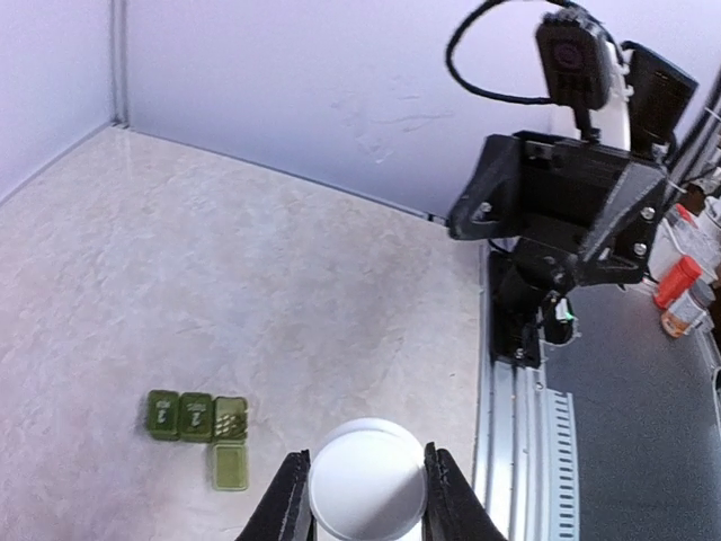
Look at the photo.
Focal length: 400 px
1. Does pixel (355, 466) appear deeper in the image than pixel (230, 366)? Answer in JSON.
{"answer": false}
2. Does pixel (432, 81) appear deeper in the image than pixel (107, 216)? Answer in JSON.
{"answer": true}
3. Does pixel (639, 513) appear deeper in the image than pixel (683, 356)? Answer in JSON.
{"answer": false}
4. Give me the depth of pixel (448, 273). I need it in centimeters. Answer in JSON.
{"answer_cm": 53.8}
5. From pixel (107, 216), how far is pixel (448, 273)? I need it in centimeters. Answer in JSON.
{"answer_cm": 47.5}
